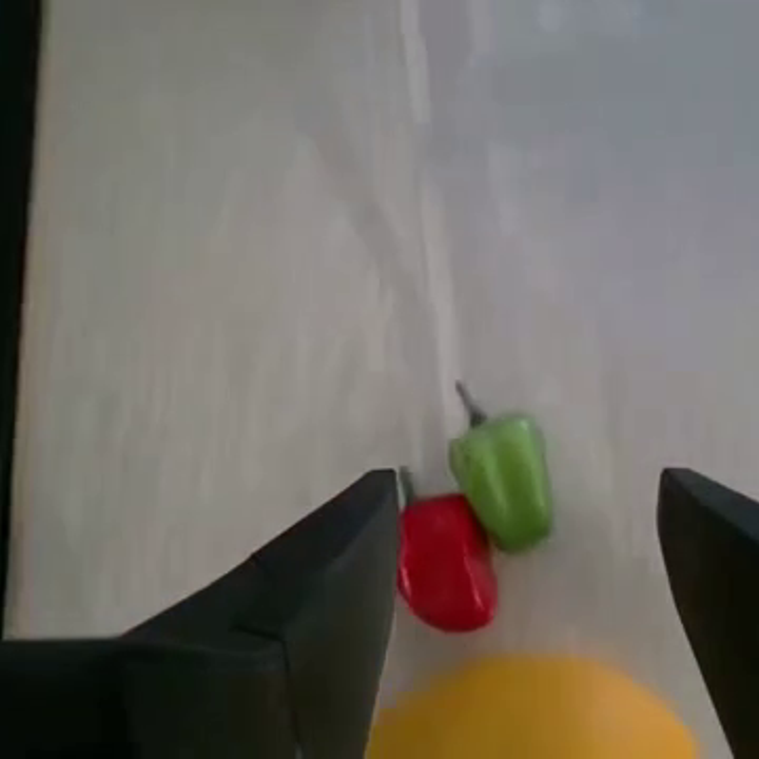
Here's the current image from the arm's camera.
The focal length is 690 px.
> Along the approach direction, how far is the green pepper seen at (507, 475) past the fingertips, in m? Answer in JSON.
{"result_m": 0.06}
